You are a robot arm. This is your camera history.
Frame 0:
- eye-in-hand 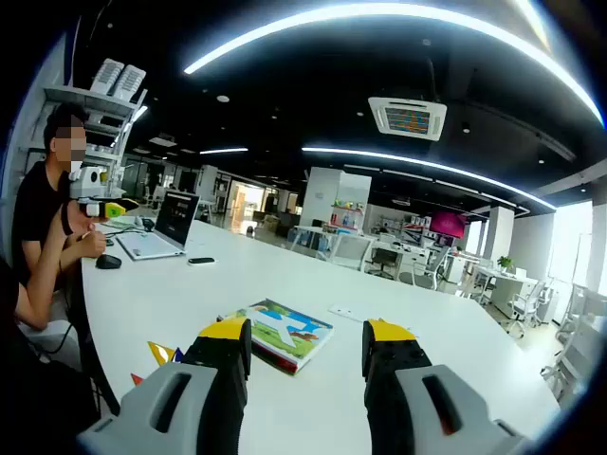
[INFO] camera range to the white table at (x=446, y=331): 47 centimeters
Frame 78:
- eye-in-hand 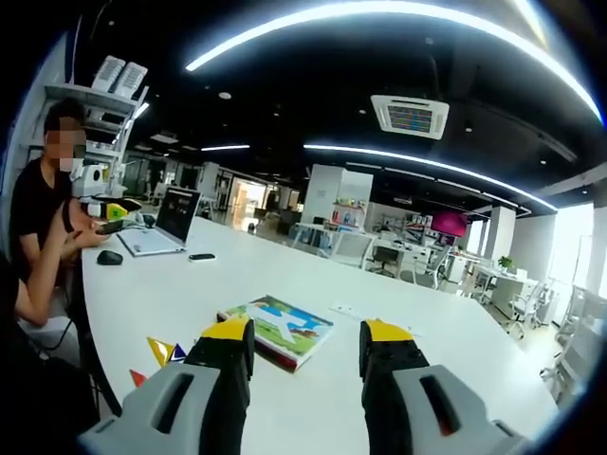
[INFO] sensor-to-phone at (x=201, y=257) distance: 70 centimeters
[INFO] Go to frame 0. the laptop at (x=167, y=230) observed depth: 80 centimeters
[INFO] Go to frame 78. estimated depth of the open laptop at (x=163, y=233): 81 centimeters
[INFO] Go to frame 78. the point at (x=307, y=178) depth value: 558 centimeters
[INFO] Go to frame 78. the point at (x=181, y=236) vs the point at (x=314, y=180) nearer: The point at (x=181, y=236)
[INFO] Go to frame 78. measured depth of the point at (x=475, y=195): 393 centimeters
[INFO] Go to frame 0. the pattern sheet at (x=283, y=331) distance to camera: 38 centimeters
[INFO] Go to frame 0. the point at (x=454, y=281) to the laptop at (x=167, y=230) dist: 594 centimeters
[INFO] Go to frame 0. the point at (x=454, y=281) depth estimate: 419 centimeters
